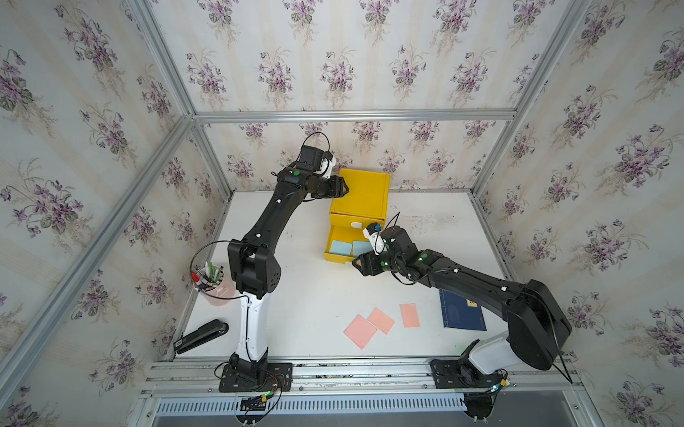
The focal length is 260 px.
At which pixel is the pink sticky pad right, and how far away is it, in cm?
(409, 313), 87.7 cm
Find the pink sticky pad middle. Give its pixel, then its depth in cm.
(378, 319), 86.6 cm
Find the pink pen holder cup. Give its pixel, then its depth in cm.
(201, 277), 83.5 cm
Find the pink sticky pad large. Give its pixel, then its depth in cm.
(360, 330), 83.8 cm
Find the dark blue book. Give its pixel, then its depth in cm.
(457, 314), 86.0 cm
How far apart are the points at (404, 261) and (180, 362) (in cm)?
75.7
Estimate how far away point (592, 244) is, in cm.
73.3
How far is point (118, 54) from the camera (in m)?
0.66
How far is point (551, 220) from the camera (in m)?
0.89
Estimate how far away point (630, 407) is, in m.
0.63
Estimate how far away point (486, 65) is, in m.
0.87
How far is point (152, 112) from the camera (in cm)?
78.5
